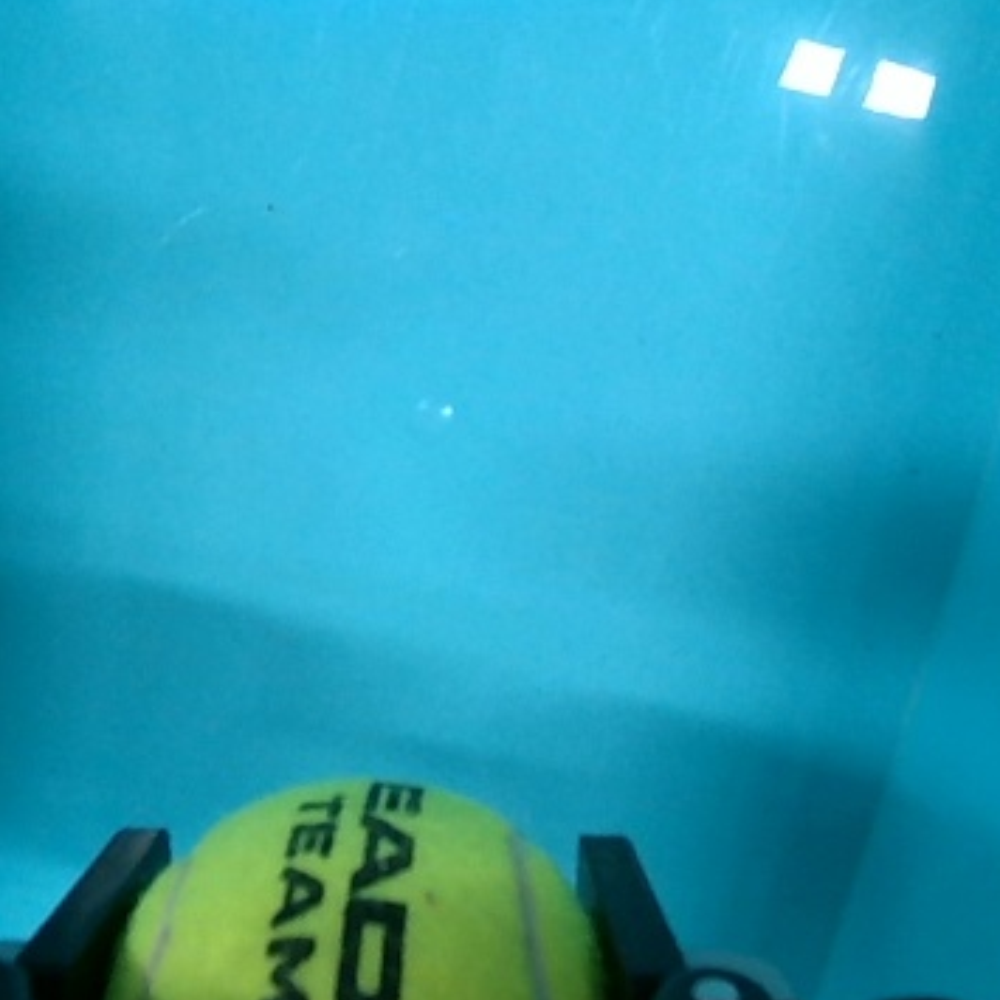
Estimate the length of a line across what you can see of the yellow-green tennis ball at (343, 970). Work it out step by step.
Physical size: about 5.5 cm
Endpoints: (116, 970), (598, 970)
Size in pixels = 598 - 116 = 482 px
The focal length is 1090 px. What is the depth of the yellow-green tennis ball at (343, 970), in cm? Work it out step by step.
Depth = focal length * physical size / size in pixels = 1090 * 5.5 / 482 = 12.4 cm
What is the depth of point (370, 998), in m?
0.117
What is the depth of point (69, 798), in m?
0.239
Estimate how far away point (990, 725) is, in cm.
19.8
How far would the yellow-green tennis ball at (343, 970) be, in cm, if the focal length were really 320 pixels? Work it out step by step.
Depth = focal length * physical size / size in pixels = 320 * 5.5 / 482 = 3.7 cm
